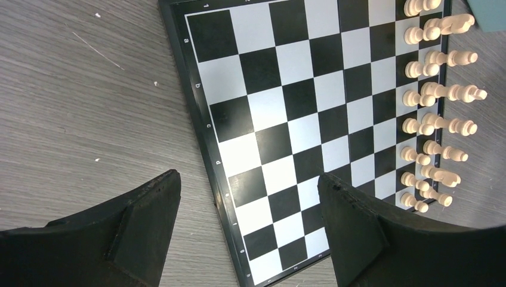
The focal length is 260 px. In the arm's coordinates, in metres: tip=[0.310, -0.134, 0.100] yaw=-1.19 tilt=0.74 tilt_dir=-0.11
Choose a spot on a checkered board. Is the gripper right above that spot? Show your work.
Checkered board: at (292, 64)
Spot straight below the gripper: (217, 149)
Offset right in the picture ~ 0.065 m
Offset up in the picture ~ 0.068 m
Picture right, in the arm's axes = (cos(yaw), sin(yaw)) = (cos(-1.19), sin(-1.19)) = (0.372, -0.928)
Picture up, in the arm's axes = (-sin(yaw), cos(yaw)) = (0.928, 0.372)
Move = offset right * picture right + offset up * picture up = 0.065 * (0.372, -0.928) + 0.068 * (0.928, 0.372) = (0.087, -0.035) m
New position = tip + move = (0.310, -0.134) + (0.087, -0.035) = (0.397, -0.169) m
Distance to move = sqrt(0.087**2 + (-0.035)**2) = 0.094 m
Lined up (within 0.02 m)? 0.094 >= 0.02, so no
